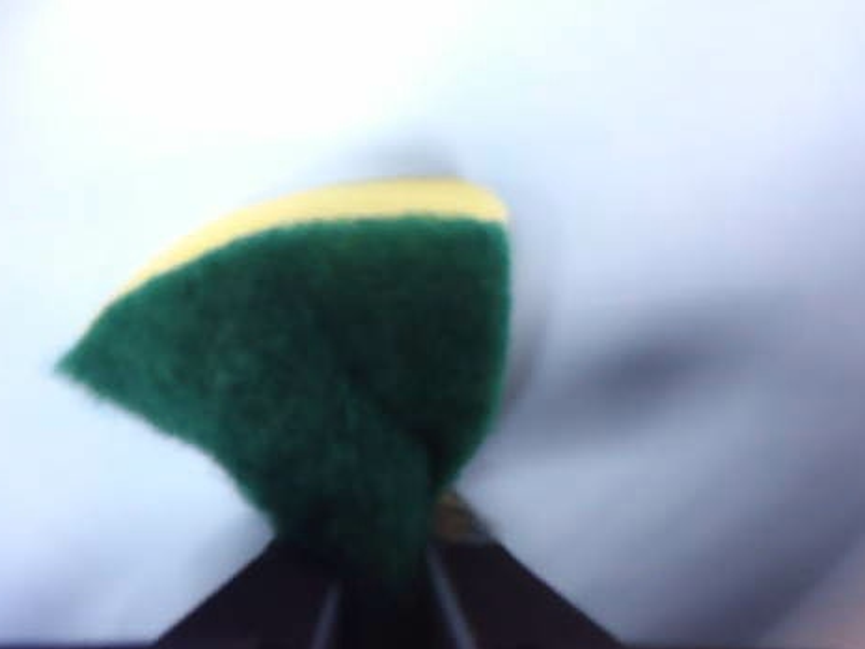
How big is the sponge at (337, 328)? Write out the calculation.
True size ~ 5.4 cm
Edges: (205, 228), (481, 437)
Size in pixels = sqrt((481 - 205)**2 + (437 - 228)**2) = 346 px
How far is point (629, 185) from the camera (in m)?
0.14
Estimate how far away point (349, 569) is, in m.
0.10
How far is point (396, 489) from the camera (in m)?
0.11
